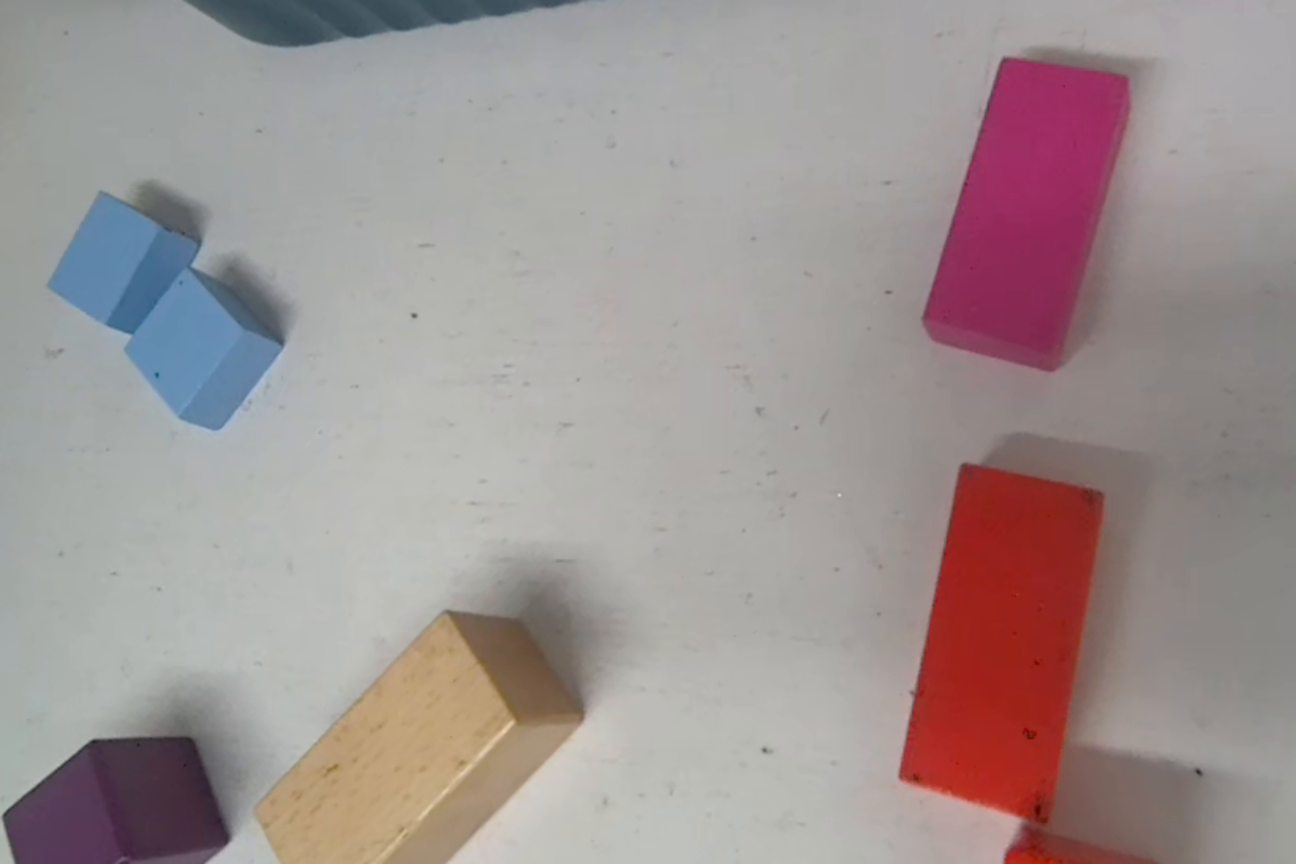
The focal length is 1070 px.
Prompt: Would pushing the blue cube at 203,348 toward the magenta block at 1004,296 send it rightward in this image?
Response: yes

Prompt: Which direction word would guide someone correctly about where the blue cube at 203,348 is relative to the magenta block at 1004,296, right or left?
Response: left

